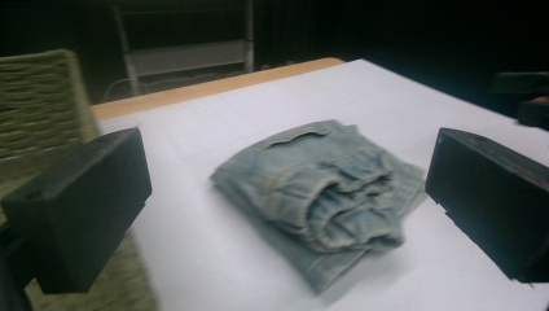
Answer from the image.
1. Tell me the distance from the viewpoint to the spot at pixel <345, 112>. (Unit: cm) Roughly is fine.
49 centimetres
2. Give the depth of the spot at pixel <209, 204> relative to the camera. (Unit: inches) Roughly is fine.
12 inches
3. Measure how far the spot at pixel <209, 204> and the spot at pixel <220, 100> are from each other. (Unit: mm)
244 millimetres
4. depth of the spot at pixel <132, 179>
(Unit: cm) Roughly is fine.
8 centimetres
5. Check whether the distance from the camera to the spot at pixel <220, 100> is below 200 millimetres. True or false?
False
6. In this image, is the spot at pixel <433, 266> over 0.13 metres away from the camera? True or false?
True
